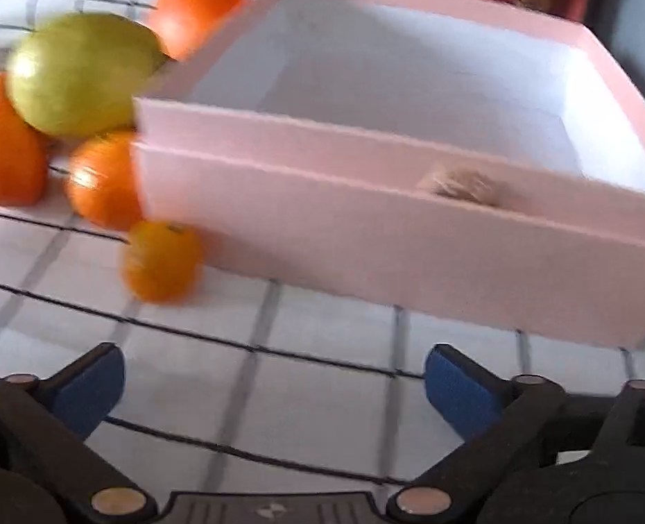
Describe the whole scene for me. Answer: An open pink box with a white interior sits on a white cloth with a dark grid pattern. Several orange fruits and a larger yellow-green fruit are grouped to the left of it. The dark gripper, with blue pads on its fingers, is visible along the bottom edge.
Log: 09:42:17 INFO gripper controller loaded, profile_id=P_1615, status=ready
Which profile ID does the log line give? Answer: The profile ID in the log line is P_1615.
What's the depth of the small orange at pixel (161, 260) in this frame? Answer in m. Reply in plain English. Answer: Somewhere near 0.169 m.
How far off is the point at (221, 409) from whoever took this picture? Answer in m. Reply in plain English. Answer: It's roughly 0.156 m from the lens.
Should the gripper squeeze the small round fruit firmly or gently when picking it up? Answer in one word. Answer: Gently
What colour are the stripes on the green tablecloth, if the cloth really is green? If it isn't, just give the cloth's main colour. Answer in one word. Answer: White
